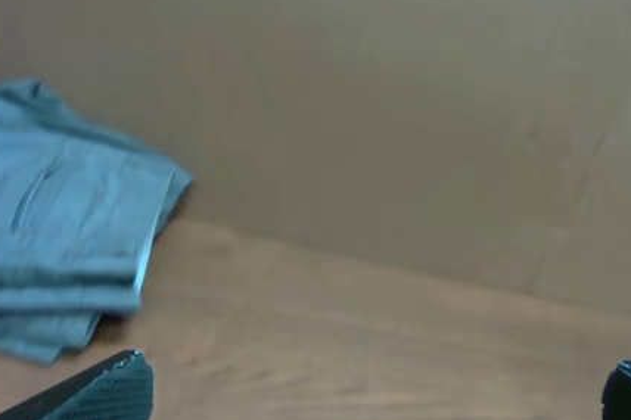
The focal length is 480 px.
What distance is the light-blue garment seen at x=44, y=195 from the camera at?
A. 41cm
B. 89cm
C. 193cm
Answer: A
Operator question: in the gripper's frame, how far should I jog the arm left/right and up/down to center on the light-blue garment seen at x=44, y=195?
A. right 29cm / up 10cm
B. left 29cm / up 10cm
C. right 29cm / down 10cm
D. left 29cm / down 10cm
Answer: D
